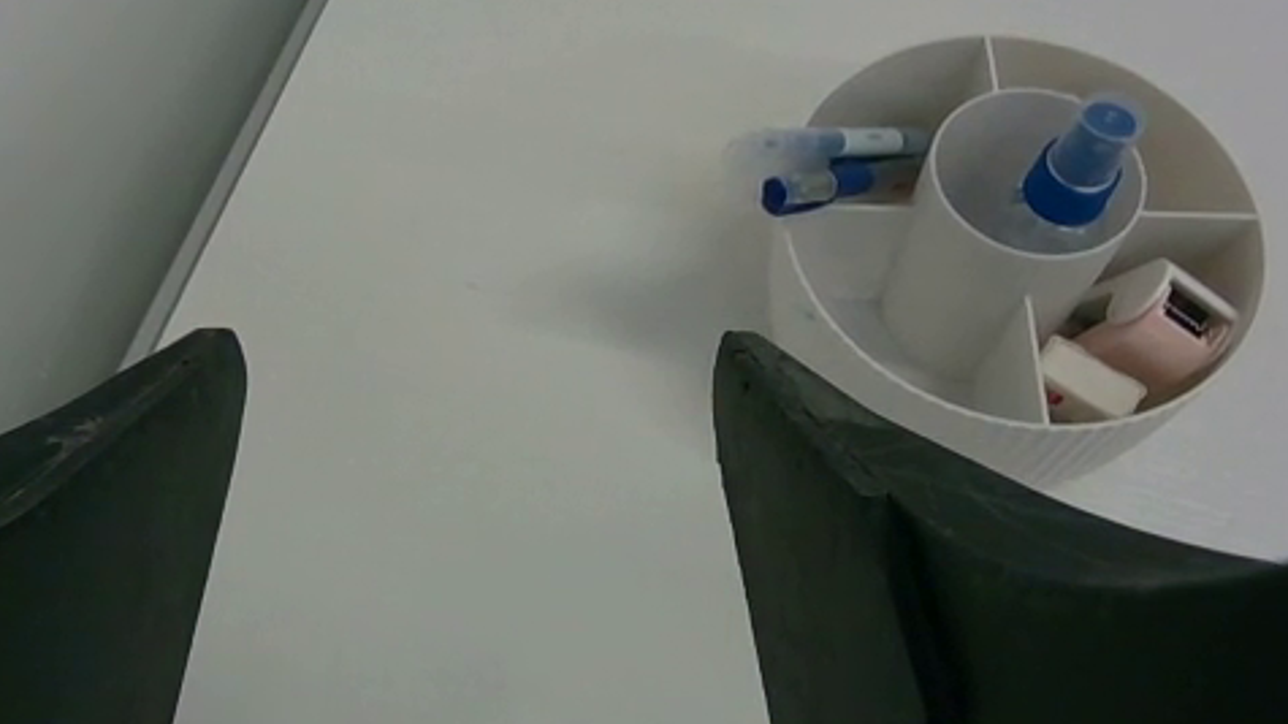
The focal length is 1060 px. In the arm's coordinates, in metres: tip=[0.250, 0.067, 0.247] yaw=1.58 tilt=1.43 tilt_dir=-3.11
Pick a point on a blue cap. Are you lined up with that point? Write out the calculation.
Blue cap: pixel (1077, 172)
Going straight down, the gripper lands at: (596, 660)
Offset right in the image ≈ 0.149 m
Offset up in the image ≈ 0.105 m
Image right, in the arm's axes = (cos(yaw), sin(yaw)) = (cos(1.58), sin(1.58)) = (-0.009, 1.000)
Image up, in the arm's axes = (-sin(yaw), cos(yaw)) = (-1.000, -0.009)
Move = offset right · image right + offset up · image up = 0.149 · (-0.009, 1.000) + 0.105 · (-1.000, -0.009) = (-0.106, 0.148) m
New position = tip + move = (0.250, 0.067) + (-0.106, 0.148) = (0.144, 0.215) m
Length of the move = √((-0.106)² + 0.148²) = 0.182 m
Lined up (within 0.02 m)? 0.182 ≥ 0.02, so no
